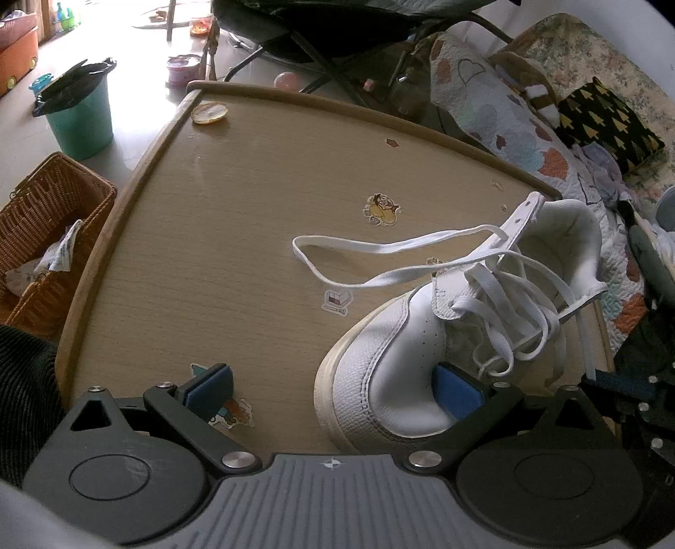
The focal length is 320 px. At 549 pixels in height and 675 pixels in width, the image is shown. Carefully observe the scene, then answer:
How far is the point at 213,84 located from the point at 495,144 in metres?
0.848

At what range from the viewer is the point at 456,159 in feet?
1.017

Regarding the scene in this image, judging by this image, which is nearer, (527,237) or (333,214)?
(527,237)

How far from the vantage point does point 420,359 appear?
13.4cm

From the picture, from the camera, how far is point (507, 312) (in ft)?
0.444

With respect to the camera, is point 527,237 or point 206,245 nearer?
point 527,237

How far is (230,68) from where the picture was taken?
1.089m

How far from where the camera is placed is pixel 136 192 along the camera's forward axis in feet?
0.610

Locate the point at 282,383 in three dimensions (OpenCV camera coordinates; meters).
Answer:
(-0.026, 0.047, 0.161)

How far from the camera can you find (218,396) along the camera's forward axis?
11.6 centimetres

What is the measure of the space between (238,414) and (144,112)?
1.200 metres

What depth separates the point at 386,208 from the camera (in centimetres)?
24.1

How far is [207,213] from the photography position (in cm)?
19.7

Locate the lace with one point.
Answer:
(363, 262)

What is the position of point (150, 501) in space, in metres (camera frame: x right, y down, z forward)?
(-0.034, 0.039, 0.043)

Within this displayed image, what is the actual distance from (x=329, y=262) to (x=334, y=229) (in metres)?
0.029

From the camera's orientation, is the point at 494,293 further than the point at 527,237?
No

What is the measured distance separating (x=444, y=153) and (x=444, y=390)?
0.276 metres
